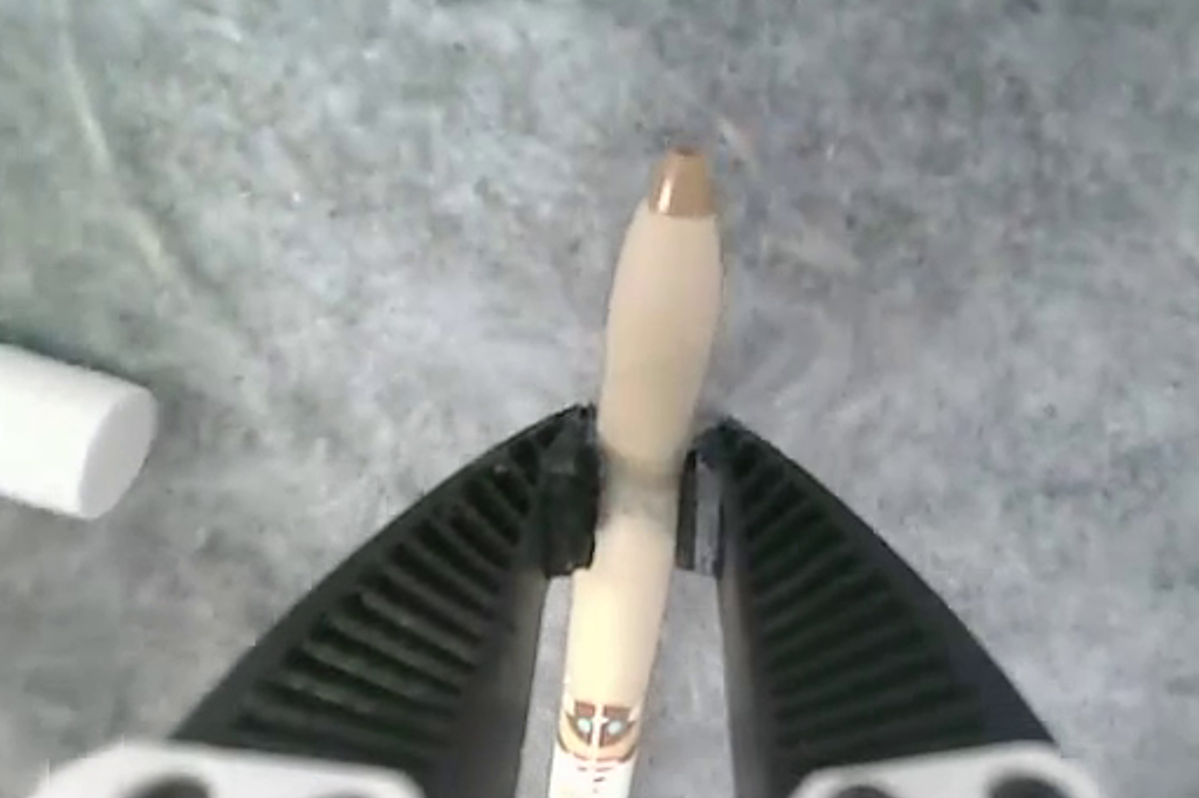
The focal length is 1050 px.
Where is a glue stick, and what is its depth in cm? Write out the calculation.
Pixel: (43, 434)
Edges: (12, 500), (51, 360)
Apparent size = sqrt((51 - 12)^2 + (500 - 360)^2) = 145 px
Real size ≈ 2.1 cm
Distance from the camera = focal length * real size / apparent size = 1050 * 2.1 / 145 = 15.2 cm
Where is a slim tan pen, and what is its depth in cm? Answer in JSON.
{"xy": [668, 281], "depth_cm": 11.9}
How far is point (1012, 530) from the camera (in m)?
0.16
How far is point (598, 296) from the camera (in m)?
0.15
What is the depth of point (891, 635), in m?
0.10
